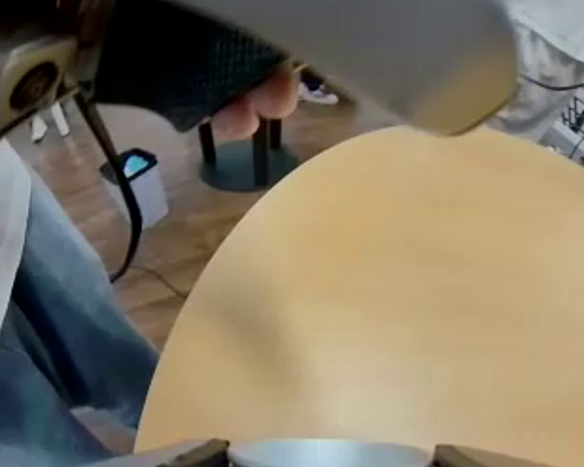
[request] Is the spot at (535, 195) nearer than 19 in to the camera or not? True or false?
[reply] true
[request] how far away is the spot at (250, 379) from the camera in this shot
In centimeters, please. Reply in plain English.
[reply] Along the camera's viewing axis, the spot at (250, 379) is 15.3 cm out.
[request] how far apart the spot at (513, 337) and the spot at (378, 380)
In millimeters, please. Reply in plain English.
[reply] The distance from the spot at (513, 337) to the spot at (378, 380) is 119 mm.
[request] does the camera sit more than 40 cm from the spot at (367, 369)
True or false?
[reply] false
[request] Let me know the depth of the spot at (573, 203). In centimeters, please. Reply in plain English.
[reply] The z-distance from the camera to the spot at (573, 203) is 32.6 cm.
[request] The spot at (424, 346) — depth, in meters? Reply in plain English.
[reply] From the lens, the spot at (424, 346) is about 0.165 m away.
